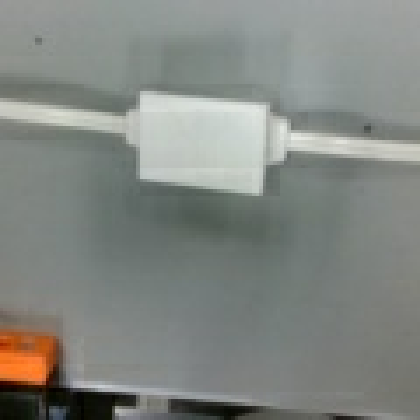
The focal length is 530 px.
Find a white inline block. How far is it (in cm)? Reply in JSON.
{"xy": [204, 141], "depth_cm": 17.7}
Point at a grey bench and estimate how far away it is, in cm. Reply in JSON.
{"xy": [211, 288], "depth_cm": 22.6}
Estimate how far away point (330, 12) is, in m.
0.18
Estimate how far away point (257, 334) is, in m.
0.23
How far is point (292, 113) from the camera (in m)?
0.20
